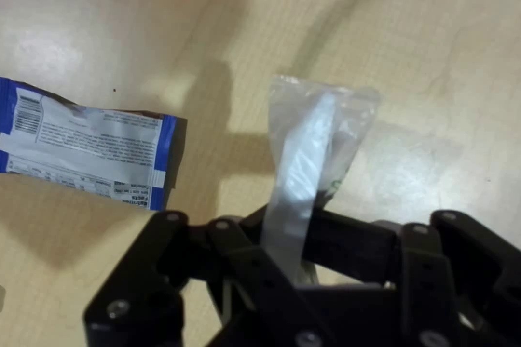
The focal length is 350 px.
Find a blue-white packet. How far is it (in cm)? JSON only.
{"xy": [95, 150], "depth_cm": 24.8}
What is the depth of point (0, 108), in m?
0.260
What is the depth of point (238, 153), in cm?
25.8
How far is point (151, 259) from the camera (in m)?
0.103
